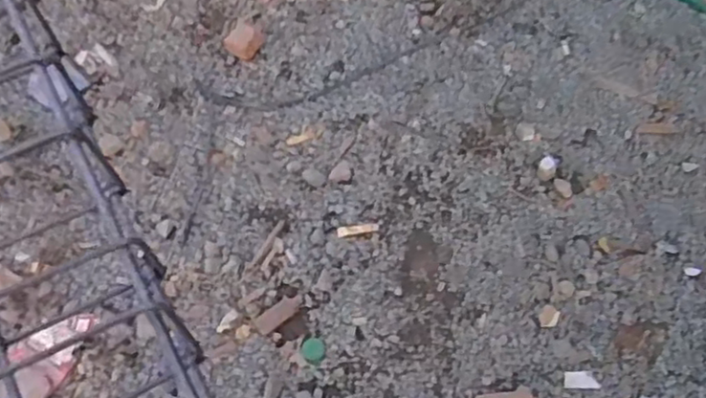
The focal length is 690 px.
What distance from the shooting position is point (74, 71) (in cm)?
114.1

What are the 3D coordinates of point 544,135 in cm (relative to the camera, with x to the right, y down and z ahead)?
(28.6, -9.5, 100.8)

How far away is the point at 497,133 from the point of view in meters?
1.02

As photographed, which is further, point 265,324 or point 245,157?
point 245,157

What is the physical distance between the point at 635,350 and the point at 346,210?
0.44m

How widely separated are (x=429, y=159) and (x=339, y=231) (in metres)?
0.17

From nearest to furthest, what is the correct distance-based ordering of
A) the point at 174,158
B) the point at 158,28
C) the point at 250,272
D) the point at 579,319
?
the point at 579,319 < the point at 250,272 < the point at 174,158 < the point at 158,28

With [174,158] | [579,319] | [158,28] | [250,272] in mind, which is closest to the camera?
[579,319]

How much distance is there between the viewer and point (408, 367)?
881mm

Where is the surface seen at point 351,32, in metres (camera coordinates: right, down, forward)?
(0.001, -0.268, 1.151)

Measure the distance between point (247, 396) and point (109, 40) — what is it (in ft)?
2.10

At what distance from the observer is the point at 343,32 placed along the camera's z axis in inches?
45.38

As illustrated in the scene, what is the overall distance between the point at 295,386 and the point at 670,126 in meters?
0.65

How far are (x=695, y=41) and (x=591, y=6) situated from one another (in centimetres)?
17.6

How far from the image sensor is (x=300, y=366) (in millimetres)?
894

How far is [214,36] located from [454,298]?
23.22 inches

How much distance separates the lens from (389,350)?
0.89 metres

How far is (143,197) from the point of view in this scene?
41.19 inches

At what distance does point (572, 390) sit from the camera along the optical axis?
2.758 feet

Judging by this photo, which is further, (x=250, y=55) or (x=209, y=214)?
(x=250, y=55)

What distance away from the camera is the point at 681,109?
985 millimetres

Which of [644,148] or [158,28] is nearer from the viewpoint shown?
[644,148]

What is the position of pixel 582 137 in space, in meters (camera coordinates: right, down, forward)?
(0.340, -0.092, 0.996)
